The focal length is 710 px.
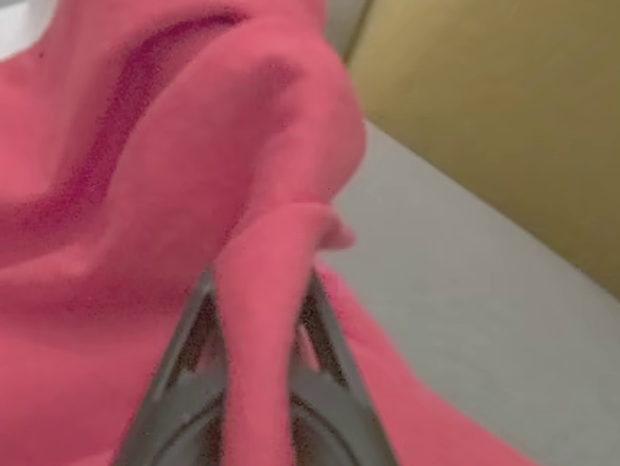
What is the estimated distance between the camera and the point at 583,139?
1.568 feet

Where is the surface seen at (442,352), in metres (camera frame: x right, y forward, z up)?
(0.056, 0.313, -0.051)

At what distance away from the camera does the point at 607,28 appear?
43.1cm

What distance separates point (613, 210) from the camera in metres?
0.51

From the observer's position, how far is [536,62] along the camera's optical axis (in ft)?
1.49

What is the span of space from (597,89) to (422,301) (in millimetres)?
215

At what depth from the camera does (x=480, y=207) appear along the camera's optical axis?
43.9 centimetres

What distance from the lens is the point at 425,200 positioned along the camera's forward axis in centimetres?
39.8

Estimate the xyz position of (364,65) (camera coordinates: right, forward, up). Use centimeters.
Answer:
(3.8, 51.5, 12.0)

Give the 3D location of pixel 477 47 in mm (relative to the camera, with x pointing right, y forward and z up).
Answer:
(104, 458, 117)

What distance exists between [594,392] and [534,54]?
0.20 meters

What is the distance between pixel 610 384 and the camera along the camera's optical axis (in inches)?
15.81

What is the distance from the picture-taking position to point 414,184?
40.3cm

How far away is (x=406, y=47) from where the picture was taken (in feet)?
1.59
